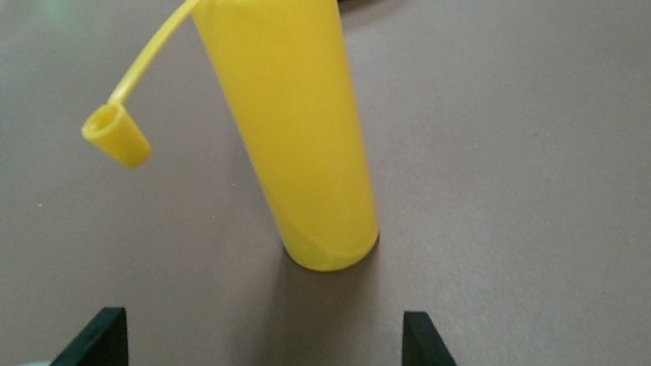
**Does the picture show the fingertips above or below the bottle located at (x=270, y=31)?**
below

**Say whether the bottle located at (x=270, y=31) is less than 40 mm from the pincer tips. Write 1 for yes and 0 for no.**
0

